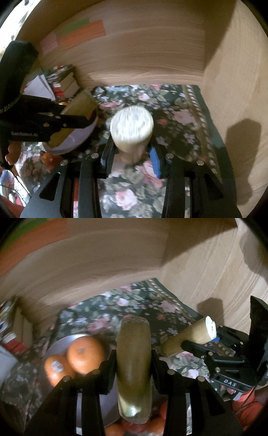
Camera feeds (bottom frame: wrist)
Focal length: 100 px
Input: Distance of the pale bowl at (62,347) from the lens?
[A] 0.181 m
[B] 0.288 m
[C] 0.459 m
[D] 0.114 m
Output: [A]
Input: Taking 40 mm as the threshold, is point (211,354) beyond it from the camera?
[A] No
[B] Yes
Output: [B]
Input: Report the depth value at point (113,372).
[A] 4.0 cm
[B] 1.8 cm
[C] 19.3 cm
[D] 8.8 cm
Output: [D]
